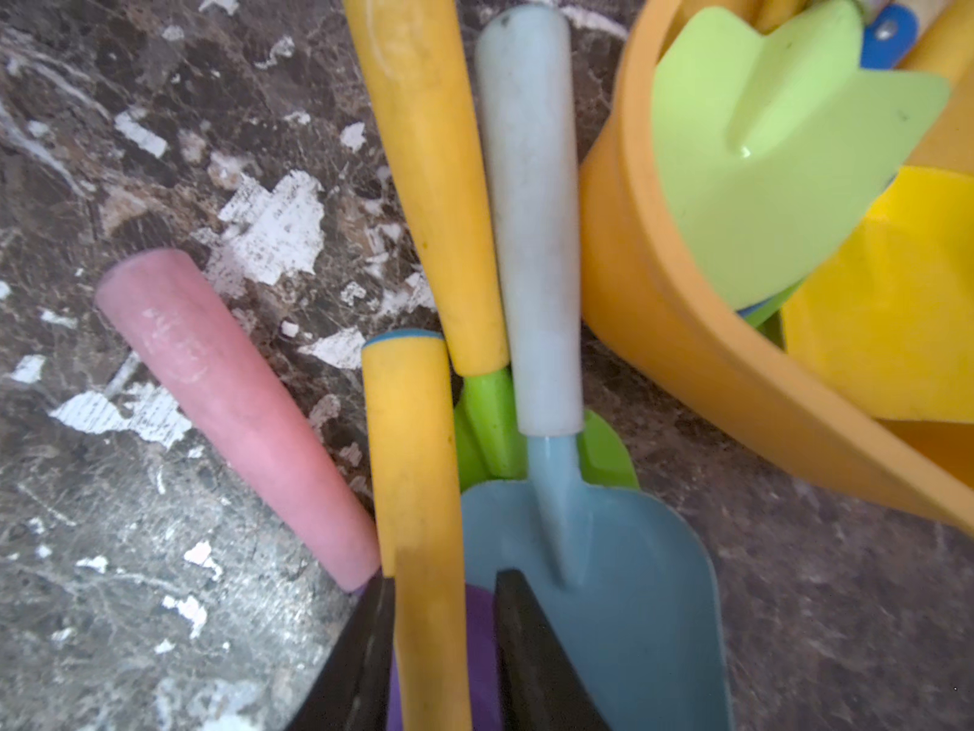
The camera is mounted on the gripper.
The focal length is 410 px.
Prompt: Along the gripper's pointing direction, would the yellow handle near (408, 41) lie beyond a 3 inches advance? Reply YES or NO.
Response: NO

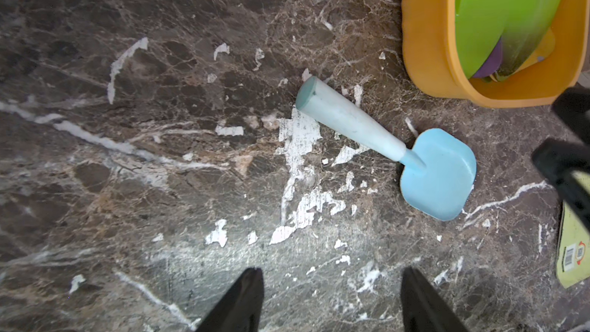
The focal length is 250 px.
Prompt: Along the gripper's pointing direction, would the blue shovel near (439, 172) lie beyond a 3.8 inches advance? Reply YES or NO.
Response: YES

